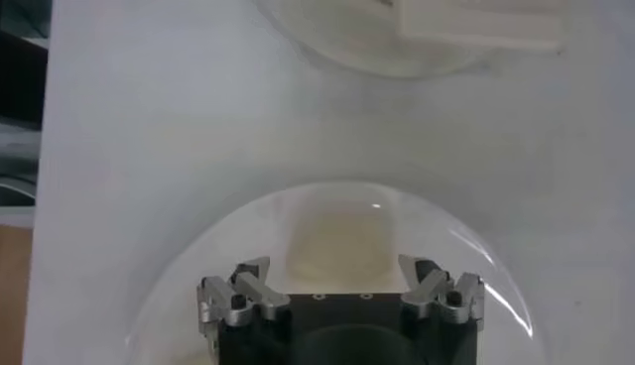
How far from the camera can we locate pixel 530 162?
28.3 cm

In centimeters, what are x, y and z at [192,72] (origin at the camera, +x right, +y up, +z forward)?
(-10.4, 9.2, 26.6)

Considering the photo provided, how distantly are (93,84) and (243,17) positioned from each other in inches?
5.16

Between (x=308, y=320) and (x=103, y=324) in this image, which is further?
(x=103, y=324)

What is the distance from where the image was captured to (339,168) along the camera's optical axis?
0.879 ft

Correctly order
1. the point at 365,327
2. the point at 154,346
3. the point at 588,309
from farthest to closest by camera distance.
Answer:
the point at 588,309 → the point at 154,346 → the point at 365,327

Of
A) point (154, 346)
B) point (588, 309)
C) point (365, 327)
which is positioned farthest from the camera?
point (588, 309)

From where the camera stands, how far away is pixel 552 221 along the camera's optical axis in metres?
0.279

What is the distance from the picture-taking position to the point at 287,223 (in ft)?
0.825

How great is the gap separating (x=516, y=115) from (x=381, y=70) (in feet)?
0.413

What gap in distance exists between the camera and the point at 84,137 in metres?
0.253

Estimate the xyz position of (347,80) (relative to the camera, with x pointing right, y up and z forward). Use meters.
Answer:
(0.022, 0.089, 0.276)

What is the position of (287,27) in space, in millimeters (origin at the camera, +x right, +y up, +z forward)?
(-28, 129, 266)

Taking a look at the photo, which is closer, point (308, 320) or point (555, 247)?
point (308, 320)

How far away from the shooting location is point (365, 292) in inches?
10.05

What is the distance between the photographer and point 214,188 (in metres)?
0.258

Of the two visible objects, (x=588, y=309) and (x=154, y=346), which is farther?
(x=588, y=309)

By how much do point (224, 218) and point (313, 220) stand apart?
0.218 feet

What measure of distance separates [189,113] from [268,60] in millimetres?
78

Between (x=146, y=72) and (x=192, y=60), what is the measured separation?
0.038 m

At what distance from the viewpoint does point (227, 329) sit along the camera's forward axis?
0.142 m

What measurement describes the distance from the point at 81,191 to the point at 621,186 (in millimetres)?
449

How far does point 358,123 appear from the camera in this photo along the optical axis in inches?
10.76
